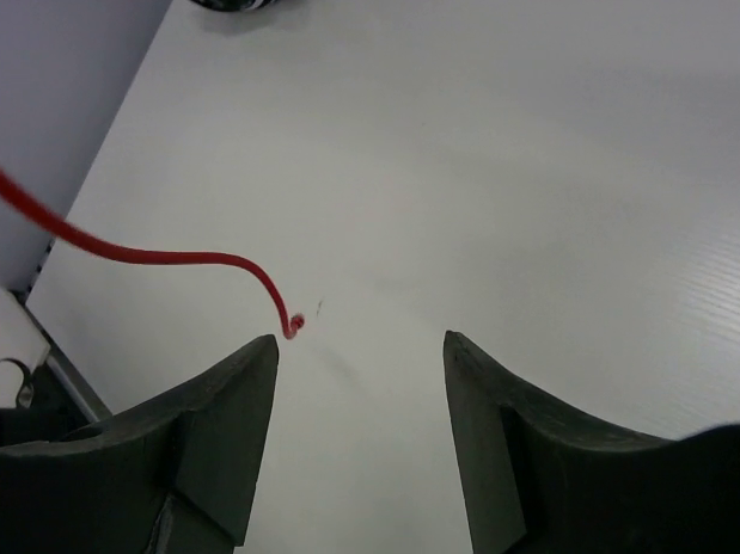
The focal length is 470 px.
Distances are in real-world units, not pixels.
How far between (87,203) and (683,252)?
0.60 metres

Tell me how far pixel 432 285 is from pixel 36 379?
47.4 centimetres

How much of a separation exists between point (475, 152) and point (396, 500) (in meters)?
0.22

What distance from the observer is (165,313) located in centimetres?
43.3

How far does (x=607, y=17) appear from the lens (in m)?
0.28

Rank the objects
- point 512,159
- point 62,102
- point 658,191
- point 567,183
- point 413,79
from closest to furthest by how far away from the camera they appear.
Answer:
point 658,191, point 567,183, point 512,159, point 413,79, point 62,102

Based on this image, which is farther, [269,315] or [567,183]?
[269,315]

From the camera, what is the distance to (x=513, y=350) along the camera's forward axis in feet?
0.85

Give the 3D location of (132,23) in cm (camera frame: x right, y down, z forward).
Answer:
(-31.5, -33.6, 62.7)

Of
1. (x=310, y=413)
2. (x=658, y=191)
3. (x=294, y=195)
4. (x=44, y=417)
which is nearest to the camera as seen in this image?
(x=658, y=191)

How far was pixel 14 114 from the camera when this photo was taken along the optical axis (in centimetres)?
57.8

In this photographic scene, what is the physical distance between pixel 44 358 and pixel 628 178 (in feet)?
1.95

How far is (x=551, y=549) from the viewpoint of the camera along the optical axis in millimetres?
64

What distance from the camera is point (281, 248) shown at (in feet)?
1.23

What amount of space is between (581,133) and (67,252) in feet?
1.87

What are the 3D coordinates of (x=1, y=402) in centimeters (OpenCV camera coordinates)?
(-42.5, 14.6, 54.2)

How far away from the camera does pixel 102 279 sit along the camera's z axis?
508 mm

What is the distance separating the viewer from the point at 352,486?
289 millimetres

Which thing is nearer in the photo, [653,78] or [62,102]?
[653,78]

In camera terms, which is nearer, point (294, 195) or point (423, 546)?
point (423, 546)

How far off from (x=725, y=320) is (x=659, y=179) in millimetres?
78

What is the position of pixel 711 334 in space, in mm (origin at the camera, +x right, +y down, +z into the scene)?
(158, 27, 213)

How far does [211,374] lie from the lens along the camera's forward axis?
0.350ft
